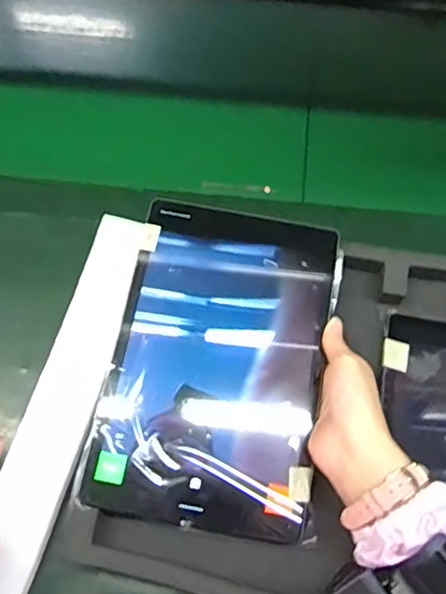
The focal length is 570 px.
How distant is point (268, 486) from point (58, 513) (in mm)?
163

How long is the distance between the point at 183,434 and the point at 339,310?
6.68 inches

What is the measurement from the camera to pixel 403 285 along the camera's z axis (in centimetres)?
49.1

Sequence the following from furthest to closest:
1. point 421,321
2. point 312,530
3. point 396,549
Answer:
point 421,321 > point 312,530 > point 396,549

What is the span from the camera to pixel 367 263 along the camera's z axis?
1.645ft

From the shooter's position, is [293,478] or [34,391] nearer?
[293,478]

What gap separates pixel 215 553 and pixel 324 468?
0.103 m

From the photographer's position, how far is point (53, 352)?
0.486m

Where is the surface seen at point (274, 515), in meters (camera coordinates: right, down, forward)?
(0.037, 0.157, 0.414)

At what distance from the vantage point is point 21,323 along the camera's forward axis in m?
0.509

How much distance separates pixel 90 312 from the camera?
48.9 cm

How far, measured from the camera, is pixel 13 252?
1.757 ft

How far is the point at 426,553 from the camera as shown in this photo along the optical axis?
338 millimetres

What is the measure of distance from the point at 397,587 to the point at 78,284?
340 millimetres

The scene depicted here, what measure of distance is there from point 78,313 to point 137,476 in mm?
152

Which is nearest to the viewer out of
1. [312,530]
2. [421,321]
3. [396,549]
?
[396,549]

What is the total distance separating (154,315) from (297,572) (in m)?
0.219

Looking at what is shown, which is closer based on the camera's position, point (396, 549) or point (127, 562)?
point (396, 549)

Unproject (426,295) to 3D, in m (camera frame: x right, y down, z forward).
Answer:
(0.181, -0.001, 0.504)

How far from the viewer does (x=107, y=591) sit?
0.427 m

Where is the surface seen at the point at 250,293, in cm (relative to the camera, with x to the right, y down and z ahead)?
(2.3, -0.3, 47.7)

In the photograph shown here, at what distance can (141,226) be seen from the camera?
1.629 feet

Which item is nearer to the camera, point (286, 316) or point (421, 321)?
point (286, 316)
